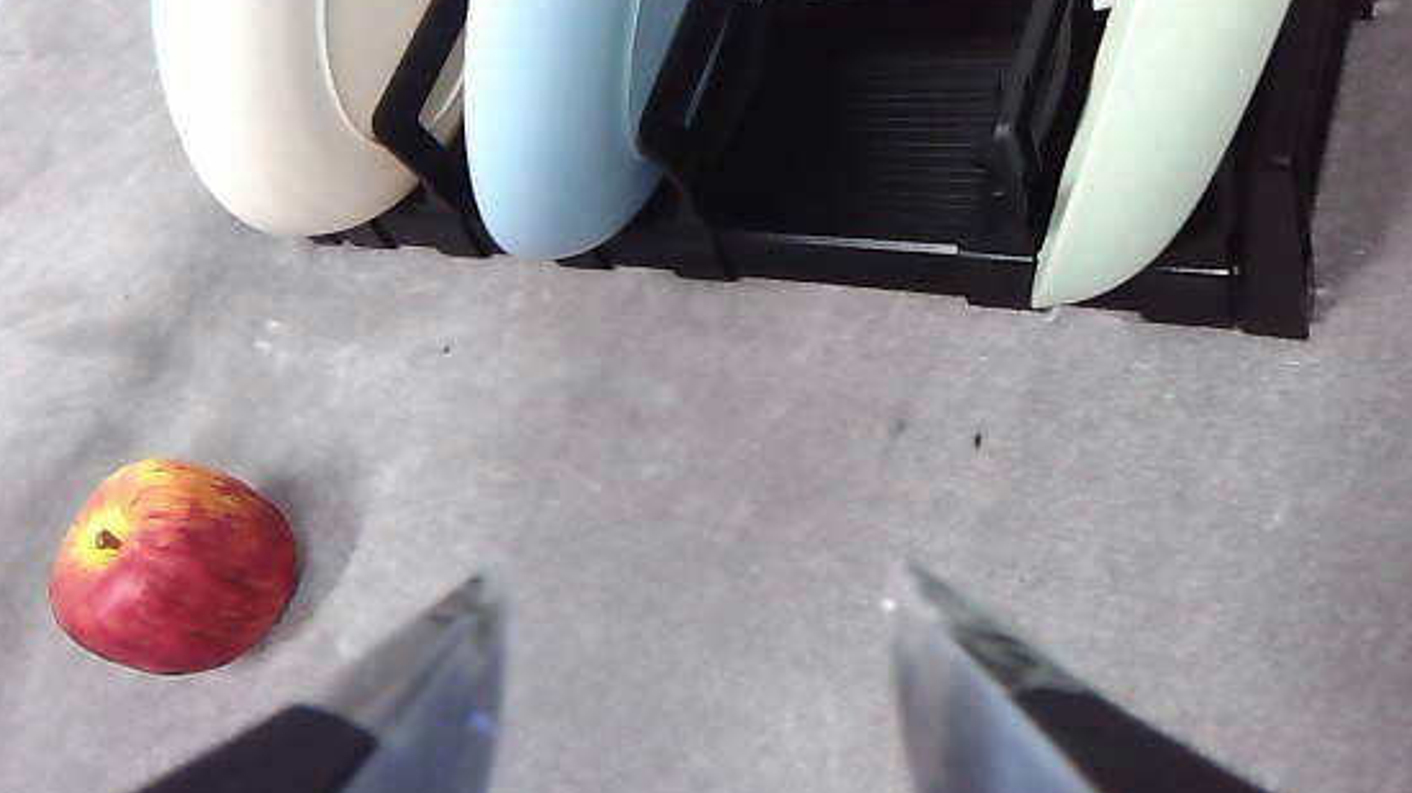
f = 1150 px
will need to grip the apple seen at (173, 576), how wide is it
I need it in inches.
Something like 2.9in.
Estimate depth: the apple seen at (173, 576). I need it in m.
The depth is 0.379m.
